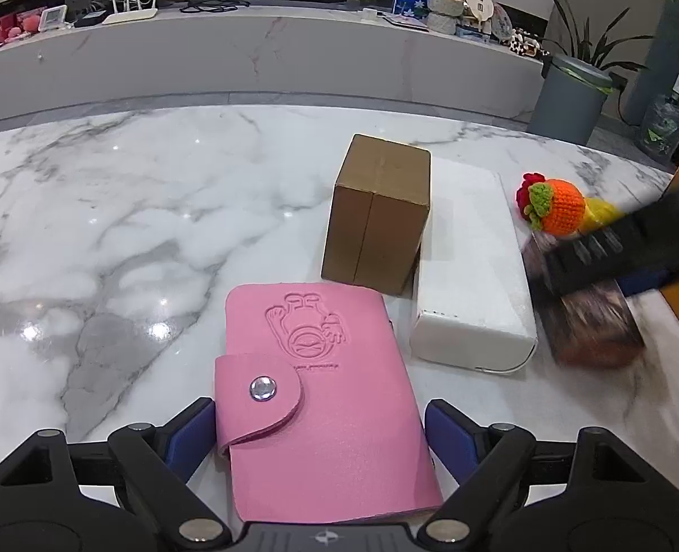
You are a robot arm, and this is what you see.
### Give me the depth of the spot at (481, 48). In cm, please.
133.1

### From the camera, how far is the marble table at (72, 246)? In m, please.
0.209

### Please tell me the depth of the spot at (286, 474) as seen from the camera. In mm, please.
117

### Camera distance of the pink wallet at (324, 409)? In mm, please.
134

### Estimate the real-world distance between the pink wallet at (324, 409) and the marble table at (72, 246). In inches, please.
7.0

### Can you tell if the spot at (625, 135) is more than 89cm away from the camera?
Yes.

